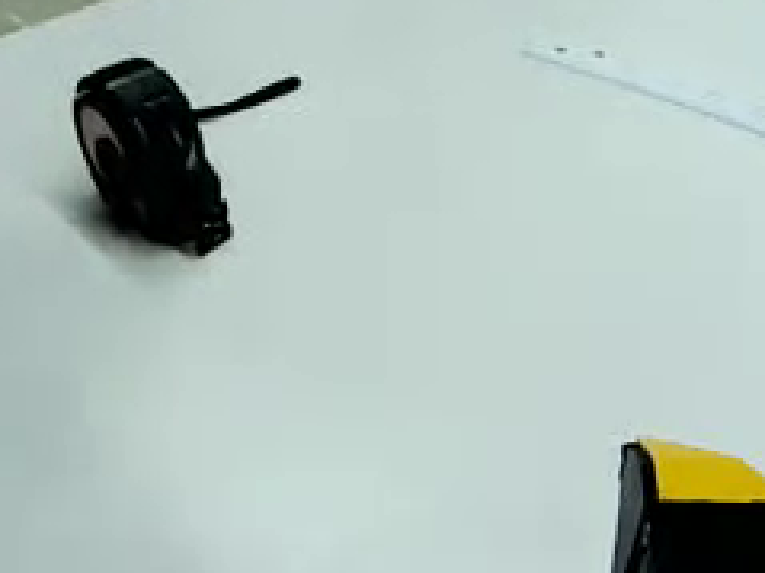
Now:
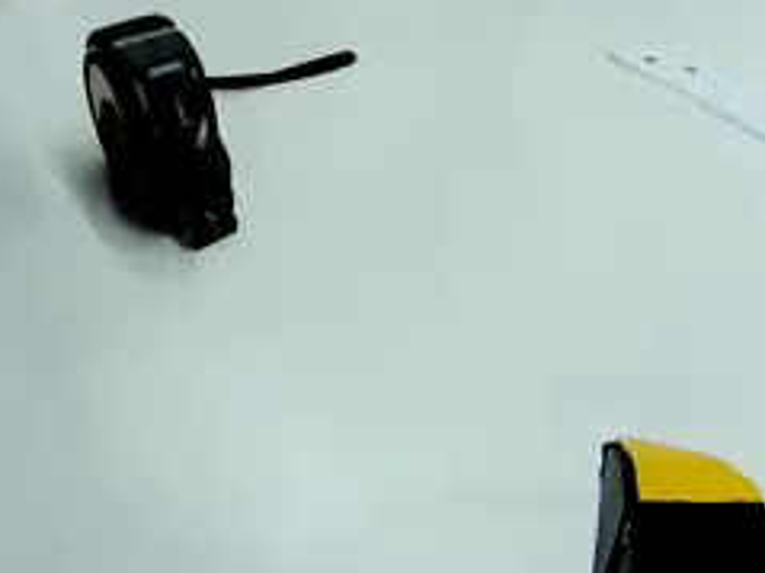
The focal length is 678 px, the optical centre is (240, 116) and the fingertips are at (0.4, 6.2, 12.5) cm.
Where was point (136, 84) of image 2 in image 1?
[133, 119]
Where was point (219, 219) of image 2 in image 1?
[217, 227]
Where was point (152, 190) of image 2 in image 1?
[153, 211]
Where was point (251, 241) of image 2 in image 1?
[247, 245]
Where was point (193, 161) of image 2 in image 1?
[186, 181]
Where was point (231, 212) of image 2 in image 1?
[226, 220]
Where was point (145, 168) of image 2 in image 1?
[145, 193]
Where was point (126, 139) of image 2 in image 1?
[125, 170]
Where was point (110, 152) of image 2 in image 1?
[105, 185]
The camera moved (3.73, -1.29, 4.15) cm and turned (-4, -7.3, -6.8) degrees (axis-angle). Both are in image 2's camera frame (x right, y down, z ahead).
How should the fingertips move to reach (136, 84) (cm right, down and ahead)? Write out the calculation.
In image 1: (133, 119)
Lens distortion: small
With the camera's turn undone = (133, 119) rotated by (4, 7.3, 6.8) degrees = (223, 64)
Disparity in x = 223 - 136 = 87 px
Pixels from centre = 223 - 240 = -17 px
Depth = (focal length * move right - pixels from centre * move ahead) / disparity = (678 * 3.73 - (-17) * 4.15) / 87 = (2528.94 - (-70.55)) / 87 = 2599.49 / 87 = 29.9 cm
Right of the camera = (x - centre x) * depth / focal length = (136 - 240) * 29.9 / 678 = -4.6 cm
Down from the camera = (y - centre y) * depth / focal length = (84 - 116) * 29.9 / 678 = -1.4 cm
Offset = (right, down, depth) - fingertips = (-4.6, -1.4, 29.9) - (0.4, 6.2, 12.5) = (-5.0, -7.6, 17.4) cm
Is that point where the fingertips would close? no
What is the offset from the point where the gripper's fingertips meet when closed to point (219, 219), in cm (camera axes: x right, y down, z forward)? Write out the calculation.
In image 1: (217, 227)
Lens distortion: small
With the camera's turn undone = (217, 227) rotated by (4, 7.3, 6.8) degrees = (293, 181)
Disparity in x = 293 - 219 = 74 px
Pixels from centre = 293 - 240 = 53 px
Depth = (focal length * move right - pixels from centre * move ahead) / disparity = (678 * 3.73 - 53 * 4.15) / 74 = (2528.94 - 219.95) / 74 = 2308.99 / 74 = 31.2 cm
Right of the camera = (x - centre x) * depth / focal length = (219 - 240) * 31.2 / 678 = -1.0 cm
Down from the camera = (y - centre y) * depth / focal length = (219 - 116) * 31.2 / 678 = 4.7 cm
Offset = (right, down, depth) - fingertips = (-1.0, 4.7, 31.2) - (0.4, 6.2, 12.5) = (-1.4, -1.5, 18.7) cm
Is that point where the fingertips would close? no
